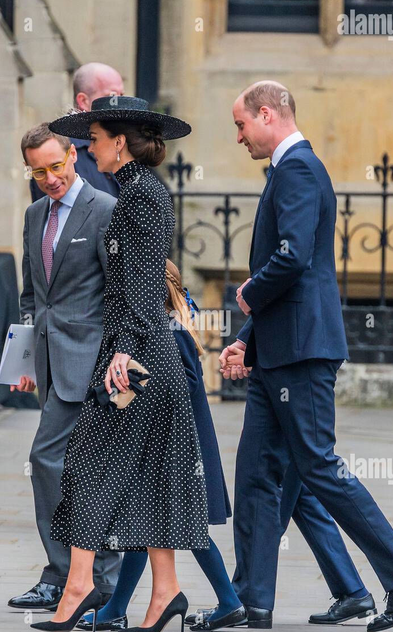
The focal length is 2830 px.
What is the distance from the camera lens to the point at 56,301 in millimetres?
10799

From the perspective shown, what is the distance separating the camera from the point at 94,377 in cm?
971

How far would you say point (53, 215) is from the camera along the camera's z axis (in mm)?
10959

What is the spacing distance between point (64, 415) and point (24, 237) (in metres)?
0.87

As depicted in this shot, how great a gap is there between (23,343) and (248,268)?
14.2 meters

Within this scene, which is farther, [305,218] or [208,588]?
[208,588]

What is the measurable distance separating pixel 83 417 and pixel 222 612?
0.91 metres

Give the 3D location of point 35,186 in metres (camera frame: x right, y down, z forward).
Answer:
(-0.71, -0.57, 12.46)

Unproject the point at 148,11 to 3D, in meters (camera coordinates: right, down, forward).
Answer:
(-0.42, -2.65, 24.67)

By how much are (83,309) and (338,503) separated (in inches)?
56.7

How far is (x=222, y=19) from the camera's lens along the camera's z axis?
25234mm

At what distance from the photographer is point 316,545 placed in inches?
415

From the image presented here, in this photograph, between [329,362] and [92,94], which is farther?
[92,94]

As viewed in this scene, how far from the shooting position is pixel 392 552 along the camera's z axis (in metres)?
9.94

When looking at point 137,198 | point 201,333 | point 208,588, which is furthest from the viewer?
point 201,333

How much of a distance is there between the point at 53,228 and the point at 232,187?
14.0 meters

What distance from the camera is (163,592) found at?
9.73 metres

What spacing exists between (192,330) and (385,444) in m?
8.84

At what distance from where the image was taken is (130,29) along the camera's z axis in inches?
961

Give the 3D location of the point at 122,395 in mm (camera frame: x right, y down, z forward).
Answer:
(-248, 267, 9451)

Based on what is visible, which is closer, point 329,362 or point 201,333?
point 329,362

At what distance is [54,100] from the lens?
22.6 meters

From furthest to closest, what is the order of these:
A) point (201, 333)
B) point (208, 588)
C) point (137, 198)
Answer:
point (201, 333), point (208, 588), point (137, 198)
